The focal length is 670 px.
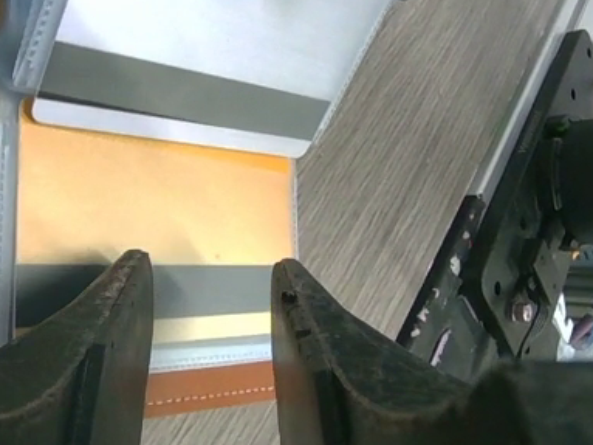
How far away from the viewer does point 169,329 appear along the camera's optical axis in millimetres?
166

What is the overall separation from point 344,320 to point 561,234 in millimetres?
268

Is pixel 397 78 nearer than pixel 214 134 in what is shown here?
No

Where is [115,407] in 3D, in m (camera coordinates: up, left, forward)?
(-0.026, 0.026, 0.094)

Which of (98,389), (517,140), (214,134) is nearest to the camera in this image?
(98,389)

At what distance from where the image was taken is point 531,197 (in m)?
0.33

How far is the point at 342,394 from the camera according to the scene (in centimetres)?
7.4

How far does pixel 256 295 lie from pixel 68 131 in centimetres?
7.2

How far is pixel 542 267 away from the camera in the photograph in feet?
1.08

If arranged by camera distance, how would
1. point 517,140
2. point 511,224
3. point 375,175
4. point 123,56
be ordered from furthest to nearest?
point 517,140 → point 511,224 → point 375,175 → point 123,56

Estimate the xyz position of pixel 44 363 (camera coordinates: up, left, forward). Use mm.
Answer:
(-18, 32, 83)

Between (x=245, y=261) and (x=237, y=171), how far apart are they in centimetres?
2.5

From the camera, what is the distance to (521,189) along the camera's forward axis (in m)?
0.32

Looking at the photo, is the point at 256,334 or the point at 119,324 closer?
the point at 119,324

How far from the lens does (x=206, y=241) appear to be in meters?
0.18

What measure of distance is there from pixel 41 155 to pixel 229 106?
49 mm

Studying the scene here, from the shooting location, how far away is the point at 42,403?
2.56 inches

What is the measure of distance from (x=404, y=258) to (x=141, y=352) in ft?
0.51

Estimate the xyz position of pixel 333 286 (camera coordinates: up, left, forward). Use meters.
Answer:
(-0.021, -0.012, 0.231)

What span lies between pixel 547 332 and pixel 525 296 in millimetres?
37

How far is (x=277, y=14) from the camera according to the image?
15.8 cm

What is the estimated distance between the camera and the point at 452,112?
0.974ft

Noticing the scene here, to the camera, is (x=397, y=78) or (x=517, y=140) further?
(x=517, y=140)
